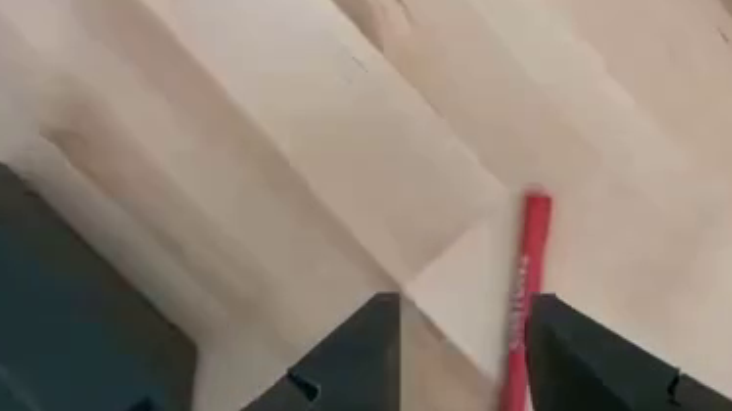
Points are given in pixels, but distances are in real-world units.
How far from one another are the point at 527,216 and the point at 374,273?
2.01 inches

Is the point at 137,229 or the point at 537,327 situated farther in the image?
the point at 137,229

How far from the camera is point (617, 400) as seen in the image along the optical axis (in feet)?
0.225

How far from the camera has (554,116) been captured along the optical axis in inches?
7.43

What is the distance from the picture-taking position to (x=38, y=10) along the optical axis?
0.634 feet

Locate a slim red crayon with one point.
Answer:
(523, 318)

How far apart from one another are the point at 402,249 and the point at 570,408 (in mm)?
119

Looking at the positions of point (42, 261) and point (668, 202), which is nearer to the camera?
point (42, 261)

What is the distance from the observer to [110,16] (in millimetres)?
192

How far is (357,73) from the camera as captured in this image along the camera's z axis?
19.0 centimetres

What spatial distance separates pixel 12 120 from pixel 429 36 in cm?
12.9

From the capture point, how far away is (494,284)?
20.1 centimetres

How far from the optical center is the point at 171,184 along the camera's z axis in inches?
7.93

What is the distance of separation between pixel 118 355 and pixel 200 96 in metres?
0.079

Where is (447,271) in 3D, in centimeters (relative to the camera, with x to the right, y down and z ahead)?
(2.6, 2.1, 20.1)

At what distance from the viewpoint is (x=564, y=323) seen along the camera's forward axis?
0.295 feet

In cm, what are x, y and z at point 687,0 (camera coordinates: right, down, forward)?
(9.4, -6.0, 17.9)

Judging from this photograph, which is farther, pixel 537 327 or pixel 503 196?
pixel 503 196
